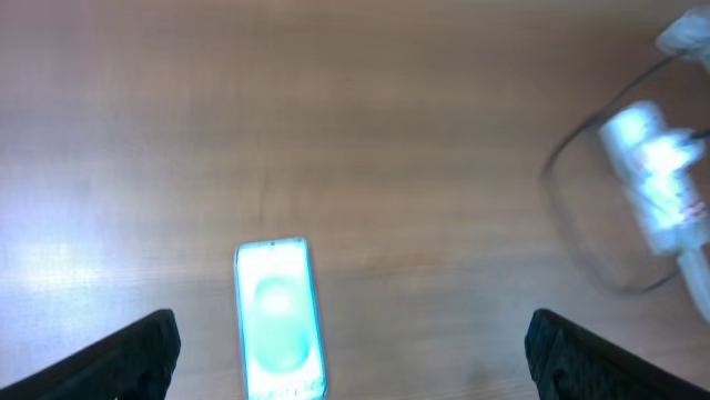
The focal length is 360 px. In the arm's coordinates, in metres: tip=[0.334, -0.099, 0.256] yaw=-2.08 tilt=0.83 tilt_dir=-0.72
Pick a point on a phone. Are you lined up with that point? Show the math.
Phone: at (277, 303)
Where the gripper would land if lowered straight down: (291, 331)
Offset right in the picture ≈ -0.015 m
Offset up in the picture ≈ 0.025 m
Picture right, in the arm's axes = (cos(yaw), sin(yaw)) = (cos(-2.08), sin(-2.08)) = (-0.487, -0.873)
Picture up, in the arm's axes = (-sin(yaw), cos(yaw)) = (0.873, -0.487)
Move = offset right × picture right + offset up × picture up = -0.015 × (-0.487, -0.873) + 0.025 × (0.873, -0.487) = (0.029, 0.001) m
Target = tip + move = (0.334, -0.099) + (0.029, 0.001) = (0.363, -0.098) m
Length of the move = √(0.029² + 0.001²) = 0.029 m
Lined up (within 0.02 m)? 0.029 ≥ 0.02, so no
